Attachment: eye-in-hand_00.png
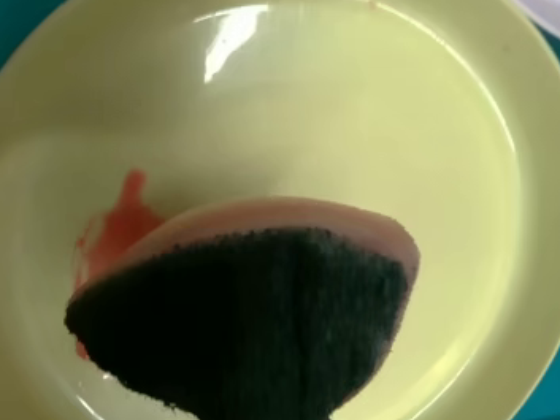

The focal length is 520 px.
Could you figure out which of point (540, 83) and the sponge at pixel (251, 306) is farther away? Point (540, 83) is the farther one.
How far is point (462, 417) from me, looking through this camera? Estimated at 190 mm.
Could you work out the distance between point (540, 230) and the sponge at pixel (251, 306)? My estimate is 142 mm.
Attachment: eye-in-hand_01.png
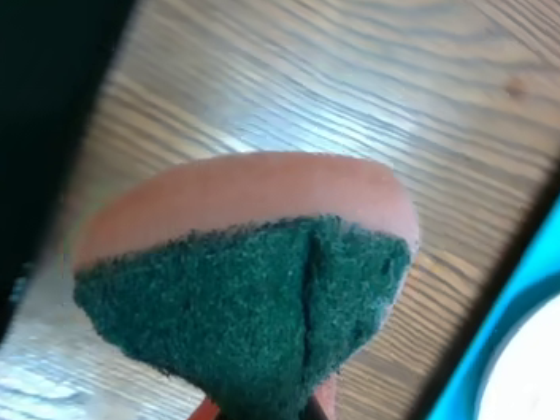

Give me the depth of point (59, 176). Maybe 249 mm.
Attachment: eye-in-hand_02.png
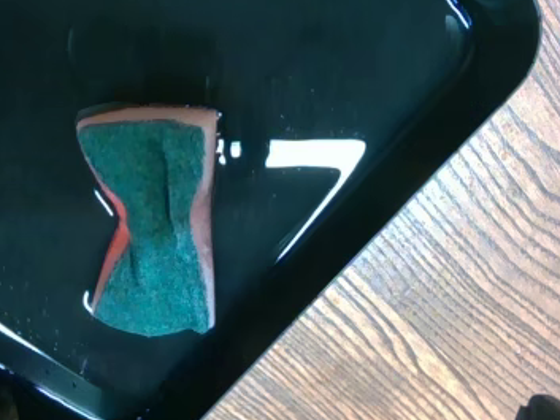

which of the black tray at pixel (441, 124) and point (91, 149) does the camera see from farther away Looks like the black tray at pixel (441, 124).
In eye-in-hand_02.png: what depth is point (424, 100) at 232 mm.
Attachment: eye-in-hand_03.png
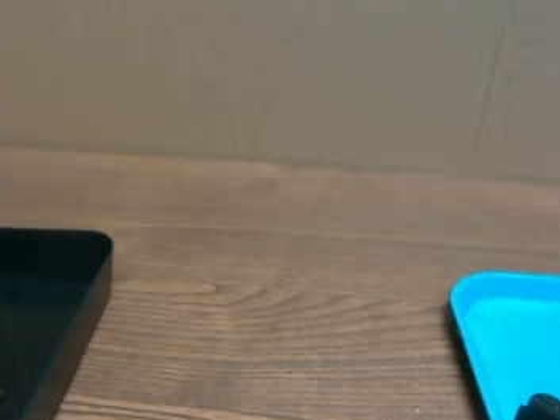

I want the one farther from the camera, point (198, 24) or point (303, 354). The farther one is point (198, 24).
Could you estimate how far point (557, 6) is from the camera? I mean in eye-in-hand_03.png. Roughly 533 mm from the viewpoint.
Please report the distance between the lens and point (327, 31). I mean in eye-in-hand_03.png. The depth is 564 mm.
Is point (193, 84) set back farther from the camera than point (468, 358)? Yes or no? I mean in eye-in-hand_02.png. No
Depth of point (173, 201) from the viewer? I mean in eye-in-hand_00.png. 148 mm.
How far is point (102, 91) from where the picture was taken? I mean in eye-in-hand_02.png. Point (102, 91) sits about 209 mm away.
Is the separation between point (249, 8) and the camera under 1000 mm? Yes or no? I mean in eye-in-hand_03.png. Yes
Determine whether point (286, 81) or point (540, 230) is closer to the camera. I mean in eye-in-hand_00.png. Point (286, 81) is nearer.
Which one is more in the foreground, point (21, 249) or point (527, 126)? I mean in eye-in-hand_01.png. Point (21, 249), by the look of it.
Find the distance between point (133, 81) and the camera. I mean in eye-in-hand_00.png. Close to 137 mm.
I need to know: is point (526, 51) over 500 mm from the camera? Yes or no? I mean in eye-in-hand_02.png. No
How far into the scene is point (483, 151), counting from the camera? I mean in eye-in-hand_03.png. About 602 mm.
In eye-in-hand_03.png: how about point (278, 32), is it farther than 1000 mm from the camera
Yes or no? No
